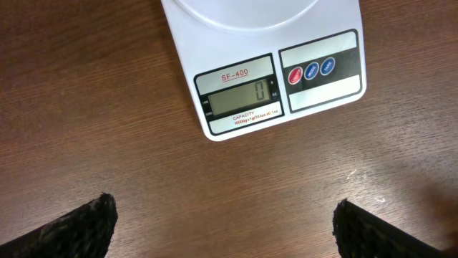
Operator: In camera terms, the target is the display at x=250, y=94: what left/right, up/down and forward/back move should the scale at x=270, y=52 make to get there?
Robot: left by 1.6 centimetres, then down by 3.3 centimetres, then forward by 0.9 centimetres
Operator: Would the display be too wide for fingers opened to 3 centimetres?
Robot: no
